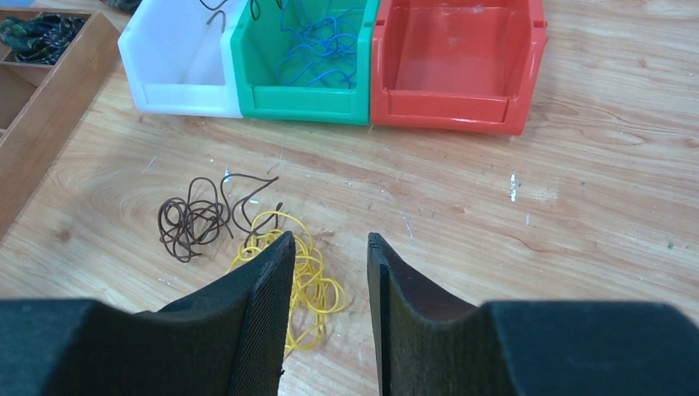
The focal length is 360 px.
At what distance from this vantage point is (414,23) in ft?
1.216

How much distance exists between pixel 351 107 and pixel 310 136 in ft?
0.199

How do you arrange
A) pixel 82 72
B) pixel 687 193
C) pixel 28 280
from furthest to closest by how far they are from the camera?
1. pixel 82 72
2. pixel 28 280
3. pixel 687 193

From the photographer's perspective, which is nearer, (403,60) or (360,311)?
(360,311)

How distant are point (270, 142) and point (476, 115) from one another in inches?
7.44

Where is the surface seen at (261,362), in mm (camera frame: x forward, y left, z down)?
(90, 22, 43)

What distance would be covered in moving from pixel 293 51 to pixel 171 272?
25.2 centimetres

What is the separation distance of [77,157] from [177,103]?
0.487ft

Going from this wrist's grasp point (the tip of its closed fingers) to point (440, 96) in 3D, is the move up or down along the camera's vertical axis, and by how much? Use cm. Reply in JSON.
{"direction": "up", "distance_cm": 9.7}

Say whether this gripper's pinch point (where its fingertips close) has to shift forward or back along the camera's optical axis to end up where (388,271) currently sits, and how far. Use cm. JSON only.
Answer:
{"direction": "back", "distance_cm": 5.0}

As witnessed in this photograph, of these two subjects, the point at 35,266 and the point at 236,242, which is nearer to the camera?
the point at 236,242

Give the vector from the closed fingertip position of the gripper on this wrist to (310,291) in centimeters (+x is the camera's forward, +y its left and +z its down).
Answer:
(12.6, 2.2, 5.5)

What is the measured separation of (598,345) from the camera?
1.22 inches

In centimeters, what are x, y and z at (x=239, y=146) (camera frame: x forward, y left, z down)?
(35.1, 10.6, -4.9)

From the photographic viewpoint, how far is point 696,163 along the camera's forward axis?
263 mm

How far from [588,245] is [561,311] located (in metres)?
0.270

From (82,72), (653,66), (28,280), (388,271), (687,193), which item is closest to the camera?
(388,271)

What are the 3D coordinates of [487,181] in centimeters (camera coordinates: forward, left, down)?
(28.7, -11.5, -1.2)

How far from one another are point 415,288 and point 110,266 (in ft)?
1.091

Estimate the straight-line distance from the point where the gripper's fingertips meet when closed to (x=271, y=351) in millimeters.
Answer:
56

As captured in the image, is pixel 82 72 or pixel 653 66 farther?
pixel 82 72

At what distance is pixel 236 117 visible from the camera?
0.366m

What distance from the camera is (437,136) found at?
0.313 meters

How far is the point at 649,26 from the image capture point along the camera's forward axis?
12.58 inches

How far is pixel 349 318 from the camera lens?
0.263 metres

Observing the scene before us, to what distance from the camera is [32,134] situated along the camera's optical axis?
0.369m

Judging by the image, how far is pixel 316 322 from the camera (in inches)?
10.44
